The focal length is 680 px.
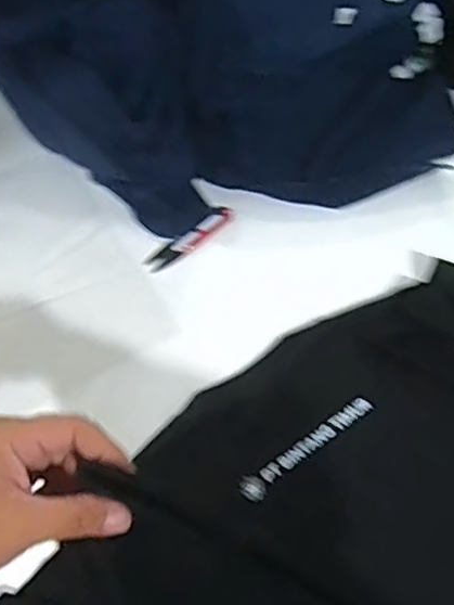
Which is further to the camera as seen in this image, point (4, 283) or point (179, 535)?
point (4, 283)

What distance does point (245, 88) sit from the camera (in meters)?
0.796

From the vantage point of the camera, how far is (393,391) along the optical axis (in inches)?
27.27

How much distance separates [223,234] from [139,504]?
318mm

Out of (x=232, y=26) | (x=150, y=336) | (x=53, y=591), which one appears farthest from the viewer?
(x=232, y=26)

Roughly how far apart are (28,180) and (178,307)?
234 millimetres

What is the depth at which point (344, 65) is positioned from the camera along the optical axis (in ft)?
2.849

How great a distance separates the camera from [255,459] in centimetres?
65.8

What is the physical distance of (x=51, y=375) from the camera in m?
0.694

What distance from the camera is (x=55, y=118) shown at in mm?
765

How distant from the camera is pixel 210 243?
2.552ft

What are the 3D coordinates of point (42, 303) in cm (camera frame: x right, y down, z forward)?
(-20.0, 0.0, 72.5)

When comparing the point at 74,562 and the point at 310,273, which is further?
the point at 310,273

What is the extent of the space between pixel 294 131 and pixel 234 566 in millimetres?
500

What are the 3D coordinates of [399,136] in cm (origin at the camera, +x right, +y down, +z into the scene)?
(22.4, -21.6, 88.2)

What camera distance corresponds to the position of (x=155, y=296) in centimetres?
74.2

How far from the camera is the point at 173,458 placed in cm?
65.1

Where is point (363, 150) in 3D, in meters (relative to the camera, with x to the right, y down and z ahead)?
(0.173, -0.194, 0.861)

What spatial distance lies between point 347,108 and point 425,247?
21.7cm

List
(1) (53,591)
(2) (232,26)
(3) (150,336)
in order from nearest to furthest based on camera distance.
(1) (53,591) → (3) (150,336) → (2) (232,26)

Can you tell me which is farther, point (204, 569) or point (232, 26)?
point (232, 26)

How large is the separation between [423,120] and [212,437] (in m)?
0.513

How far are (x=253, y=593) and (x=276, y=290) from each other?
0.309m
